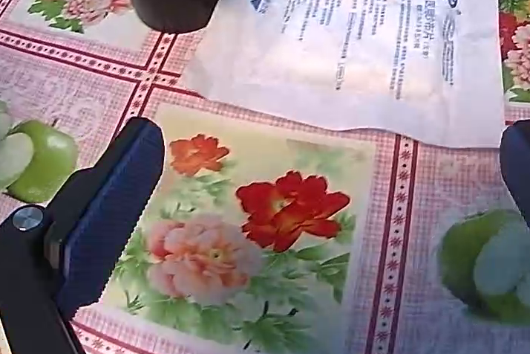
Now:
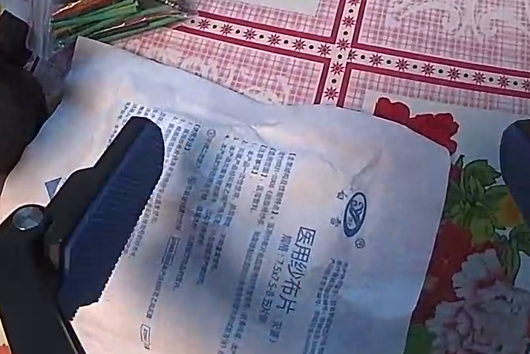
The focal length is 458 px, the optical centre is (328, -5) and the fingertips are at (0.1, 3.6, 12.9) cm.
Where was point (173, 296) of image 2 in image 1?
[357, 44]
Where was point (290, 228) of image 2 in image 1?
[420, 1]
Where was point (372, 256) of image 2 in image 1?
[467, 22]
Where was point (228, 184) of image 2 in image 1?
out of view
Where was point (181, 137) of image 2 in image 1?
out of view
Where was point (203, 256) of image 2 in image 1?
[373, 19]
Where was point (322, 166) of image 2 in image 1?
out of view
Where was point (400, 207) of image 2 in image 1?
out of view
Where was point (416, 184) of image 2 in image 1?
out of view
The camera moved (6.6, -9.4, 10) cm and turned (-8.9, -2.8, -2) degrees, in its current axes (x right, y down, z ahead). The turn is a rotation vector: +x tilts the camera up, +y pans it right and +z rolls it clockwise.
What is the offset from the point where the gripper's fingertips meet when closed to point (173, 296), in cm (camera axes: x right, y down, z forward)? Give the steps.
Match in image 1: (357, 44)
Lens distortion: too large to triangulate
Estimated depth ≈ 10.3 cm
Right of the camera ≈ -4.4 cm
Down from the camera ≈ 8.5 cm
From the fingertips = (right, down, depth) - fingertips = (-4.4, 8.5, 10.3) - (0.1, 3.6, 12.9) = (-4.5, 4.9, -2.6) cm
Between the fingers? no
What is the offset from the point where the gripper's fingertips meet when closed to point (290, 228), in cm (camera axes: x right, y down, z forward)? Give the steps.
Match in image 1: (420, 1)
Lens distortion: too large to triangulate
Estimated depth ≈ 11.6 cm
Right of the camera ≈ -1.1 cm
Down from the camera ≈ 6.5 cm
From the fingertips = (right, down, depth) - fingertips = (-1.1, 6.5, 11.6) - (0.1, 3.6, 12.9) = (-1.2, 2.9, -1.3) cm
Between the fingers? no
